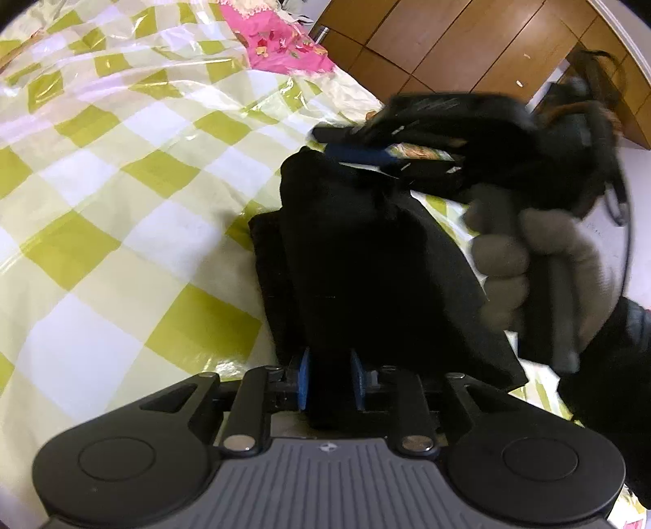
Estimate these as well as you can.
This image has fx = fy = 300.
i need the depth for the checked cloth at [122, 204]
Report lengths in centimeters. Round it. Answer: 18
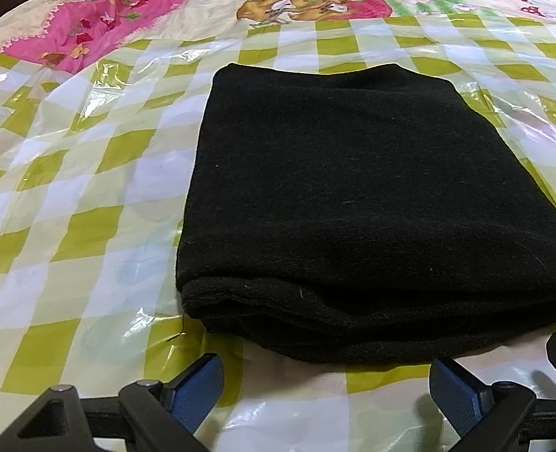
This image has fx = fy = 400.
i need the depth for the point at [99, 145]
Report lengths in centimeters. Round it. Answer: 39
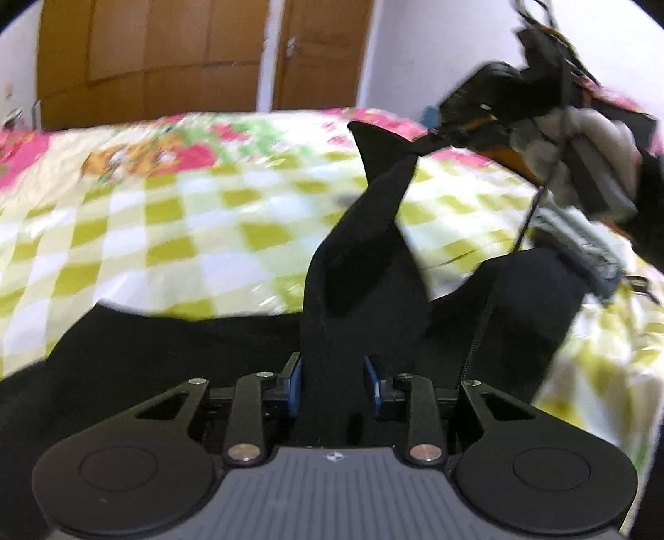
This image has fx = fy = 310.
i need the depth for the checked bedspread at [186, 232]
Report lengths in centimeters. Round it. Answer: 33
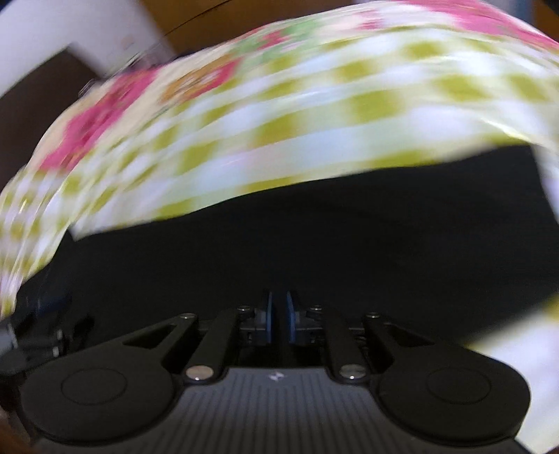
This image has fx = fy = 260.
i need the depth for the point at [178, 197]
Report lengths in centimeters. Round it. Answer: 28
